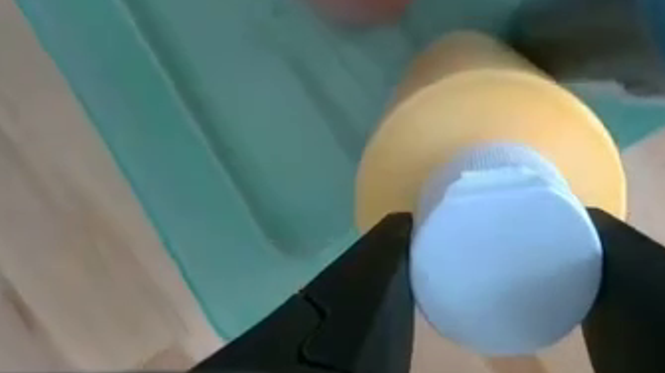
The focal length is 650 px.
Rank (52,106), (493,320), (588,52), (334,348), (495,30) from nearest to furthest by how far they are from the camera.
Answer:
1. (334,348)
2. (493,320)
3. (588,52)
4. (495,30)
5. (52,106)

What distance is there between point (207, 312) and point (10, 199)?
0.282 feet

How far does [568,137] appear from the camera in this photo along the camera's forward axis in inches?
4.14

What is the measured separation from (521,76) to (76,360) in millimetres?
231

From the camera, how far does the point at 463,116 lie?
0.108 m

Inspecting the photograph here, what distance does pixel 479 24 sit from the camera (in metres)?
0.244

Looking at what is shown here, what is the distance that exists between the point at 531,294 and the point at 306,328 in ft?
0.111

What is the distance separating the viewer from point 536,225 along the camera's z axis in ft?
0.272

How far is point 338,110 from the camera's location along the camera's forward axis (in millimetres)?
255

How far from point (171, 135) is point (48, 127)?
4.6cm

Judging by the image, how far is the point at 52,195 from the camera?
26.9cm

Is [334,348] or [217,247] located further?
[217,247]

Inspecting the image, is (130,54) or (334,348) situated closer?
(334,348)

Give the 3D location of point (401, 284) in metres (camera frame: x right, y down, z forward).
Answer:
(0.009, 0.013, 0.085)

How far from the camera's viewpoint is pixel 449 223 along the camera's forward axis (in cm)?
8.4

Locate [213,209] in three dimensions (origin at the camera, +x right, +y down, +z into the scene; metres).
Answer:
(-0.045, 0.008, 0.264)

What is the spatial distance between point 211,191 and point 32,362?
0.096 meters

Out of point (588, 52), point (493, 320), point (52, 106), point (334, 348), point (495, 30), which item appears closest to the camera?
point (334, 348)

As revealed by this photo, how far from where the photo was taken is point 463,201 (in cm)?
8.4

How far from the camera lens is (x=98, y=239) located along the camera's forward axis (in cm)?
27.0

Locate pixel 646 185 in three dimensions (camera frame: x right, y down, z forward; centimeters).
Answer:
(12.8, 0.0, 24.7)

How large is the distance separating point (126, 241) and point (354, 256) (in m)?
0.200

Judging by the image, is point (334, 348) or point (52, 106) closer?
point (334, 348)
